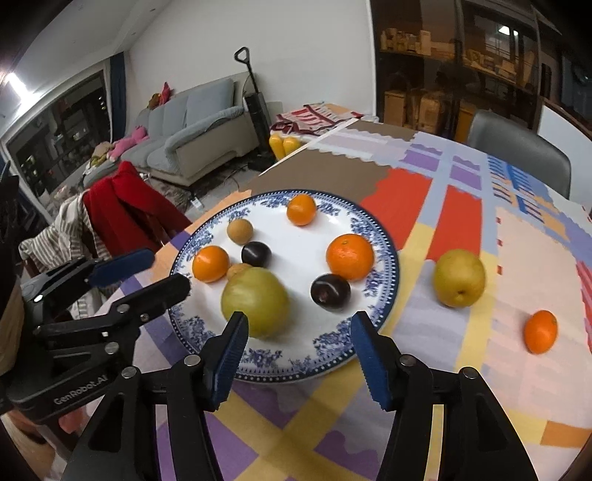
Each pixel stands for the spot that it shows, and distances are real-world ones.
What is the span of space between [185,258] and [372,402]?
0.720ft

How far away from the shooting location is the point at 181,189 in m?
1.911

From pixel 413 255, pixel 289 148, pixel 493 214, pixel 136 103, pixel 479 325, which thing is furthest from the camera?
pixel 136 103

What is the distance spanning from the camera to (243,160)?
6.841ft

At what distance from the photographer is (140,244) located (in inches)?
15.34

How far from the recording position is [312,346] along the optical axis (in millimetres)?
151

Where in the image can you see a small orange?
(541, 331)

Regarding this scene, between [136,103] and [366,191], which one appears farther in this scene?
[136,103]

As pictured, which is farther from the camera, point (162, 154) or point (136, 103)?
point (136, 103)

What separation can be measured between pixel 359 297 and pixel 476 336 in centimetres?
11.3

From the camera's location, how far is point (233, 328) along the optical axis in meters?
0.098

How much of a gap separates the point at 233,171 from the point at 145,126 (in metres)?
2.285

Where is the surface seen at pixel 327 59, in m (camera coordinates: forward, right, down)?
(1.134, 0.190, -1.346)

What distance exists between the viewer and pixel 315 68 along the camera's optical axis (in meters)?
1.227

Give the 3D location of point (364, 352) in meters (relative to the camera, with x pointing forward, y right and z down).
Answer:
(0.092, 0.029, 0.043)

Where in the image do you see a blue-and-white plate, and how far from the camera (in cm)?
(385, 259), 19.2 cm

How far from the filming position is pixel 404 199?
0.268 m

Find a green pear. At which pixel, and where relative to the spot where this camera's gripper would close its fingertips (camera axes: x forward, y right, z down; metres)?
(255, 302), offset (0.011, -0.029, -0.007)

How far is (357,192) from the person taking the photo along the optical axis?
0.286 meters

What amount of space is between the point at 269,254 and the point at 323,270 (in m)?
0.051
